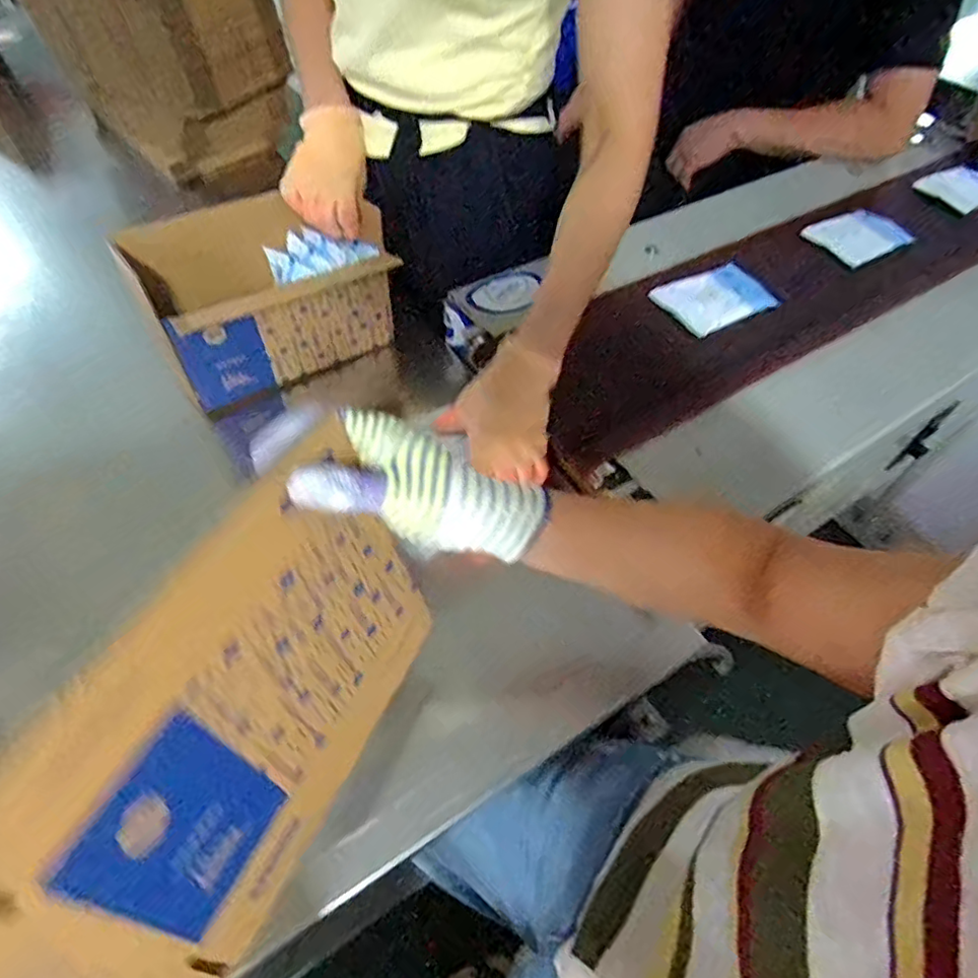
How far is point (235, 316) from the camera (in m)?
0.640
